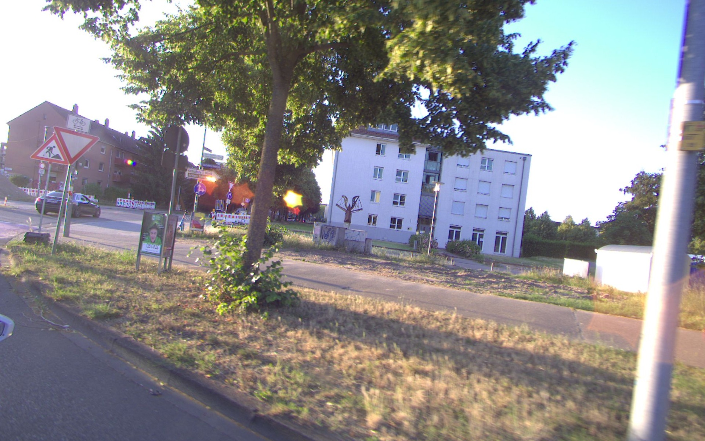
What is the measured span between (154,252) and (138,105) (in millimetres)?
2854

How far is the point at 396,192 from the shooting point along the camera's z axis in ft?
140

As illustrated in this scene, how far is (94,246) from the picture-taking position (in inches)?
455

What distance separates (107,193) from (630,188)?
87575 millimetres

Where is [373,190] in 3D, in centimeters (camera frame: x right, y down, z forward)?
(226, -454, 4264)

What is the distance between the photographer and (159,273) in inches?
296

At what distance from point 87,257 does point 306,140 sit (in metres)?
5.90

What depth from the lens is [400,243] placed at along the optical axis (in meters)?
41.7

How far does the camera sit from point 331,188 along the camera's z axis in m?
42.3

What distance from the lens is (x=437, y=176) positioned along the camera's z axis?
43.7 m

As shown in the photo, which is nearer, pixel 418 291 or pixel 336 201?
pixel 418 291

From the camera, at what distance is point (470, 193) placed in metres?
43.2

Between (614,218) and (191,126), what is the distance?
3787 centimetres

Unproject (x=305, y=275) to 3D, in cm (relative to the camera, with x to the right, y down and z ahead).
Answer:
(-137, 123, 1023)

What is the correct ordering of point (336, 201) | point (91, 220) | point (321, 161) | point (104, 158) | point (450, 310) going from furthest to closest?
1. point (104, 158)
2. point (336, 201)
3. point (91, 220)
4. point (321, 161)
5. point (450, 310)

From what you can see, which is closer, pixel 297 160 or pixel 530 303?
pixel 297 160

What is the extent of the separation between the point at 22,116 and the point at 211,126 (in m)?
62.4

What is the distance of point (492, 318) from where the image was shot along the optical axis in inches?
285

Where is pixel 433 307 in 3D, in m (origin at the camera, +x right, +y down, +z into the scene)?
(1.70, 1.58, 7.70)

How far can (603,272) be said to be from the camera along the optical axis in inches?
809

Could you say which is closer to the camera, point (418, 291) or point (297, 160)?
point (297, 160)

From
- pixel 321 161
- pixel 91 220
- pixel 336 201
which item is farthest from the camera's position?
pixel 336 201

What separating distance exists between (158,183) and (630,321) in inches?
2596
